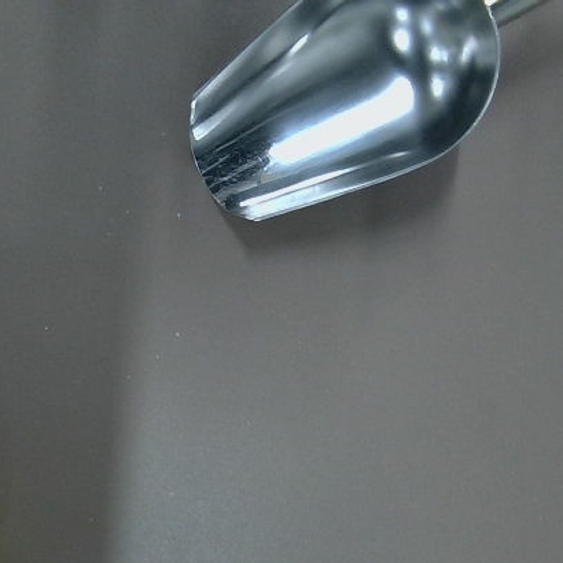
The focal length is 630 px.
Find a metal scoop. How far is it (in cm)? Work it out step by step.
Position in the image: (348, 103)
Opposite edges: (190, 139), (499, 41)
Size in the image = √((499 - 190)² + (139 - 41)²) = 324 px
Physical size ≈ 14.8 cm
Depth = focal length · physical size / size in the image = 630 · 14.8 / 324 = 28.8 cm
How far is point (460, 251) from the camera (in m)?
0.334
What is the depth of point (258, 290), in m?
0.337
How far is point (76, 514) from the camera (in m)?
0.348
